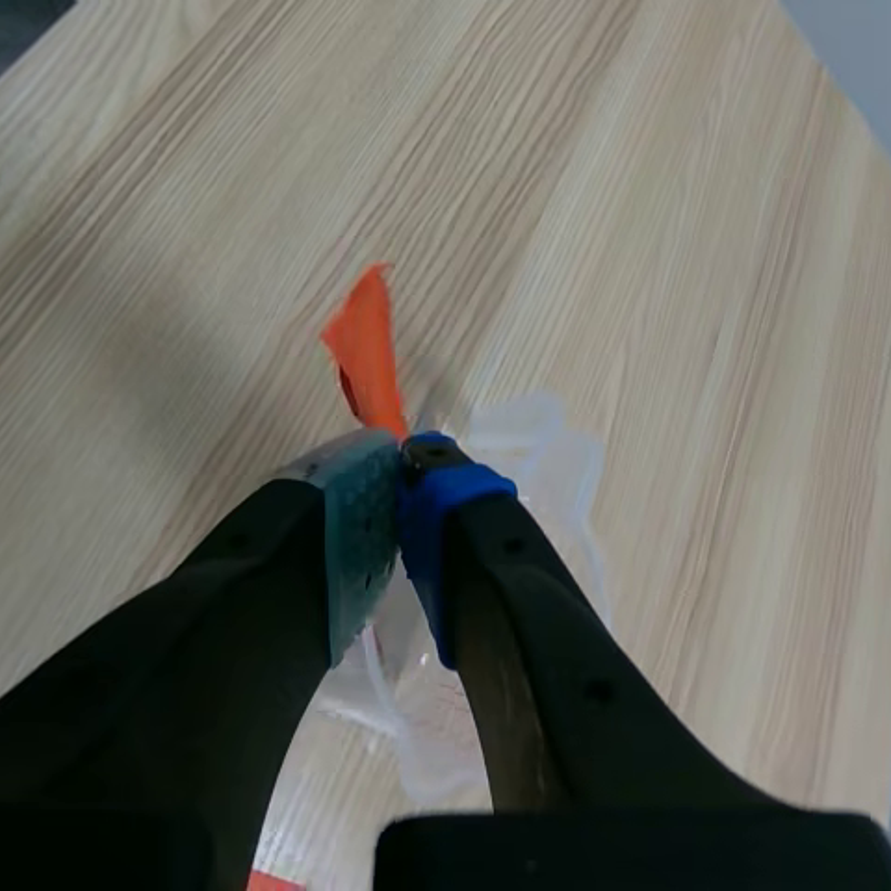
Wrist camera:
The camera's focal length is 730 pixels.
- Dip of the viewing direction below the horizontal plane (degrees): 57
